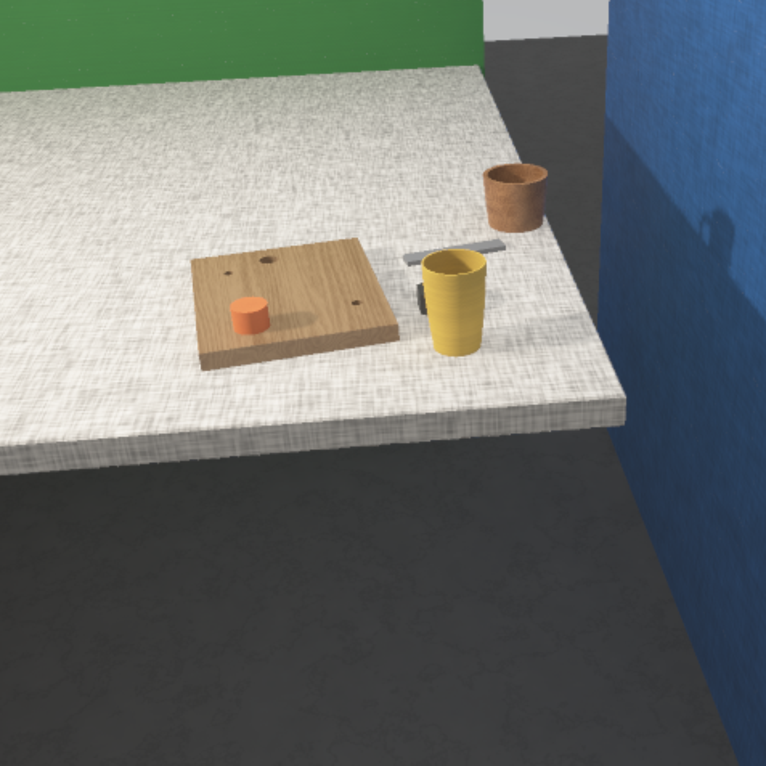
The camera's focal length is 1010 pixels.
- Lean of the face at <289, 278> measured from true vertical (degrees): 90 deg
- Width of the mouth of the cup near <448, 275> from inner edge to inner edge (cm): 5.1 cm
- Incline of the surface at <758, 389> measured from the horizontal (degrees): 90 deg
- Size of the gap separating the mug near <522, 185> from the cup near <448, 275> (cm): 22.8 cm
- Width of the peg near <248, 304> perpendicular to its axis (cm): 3.2 cm
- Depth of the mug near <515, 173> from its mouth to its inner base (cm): 5.4 cm
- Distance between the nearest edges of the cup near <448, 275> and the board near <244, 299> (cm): 2.9 cm
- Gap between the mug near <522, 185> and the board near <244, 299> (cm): 15.0 cm
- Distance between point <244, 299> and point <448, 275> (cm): 19.3 cm
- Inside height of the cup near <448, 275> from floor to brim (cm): 7.4 cm
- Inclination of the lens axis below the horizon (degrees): 30 deg
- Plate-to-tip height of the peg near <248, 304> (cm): 2.2 cm
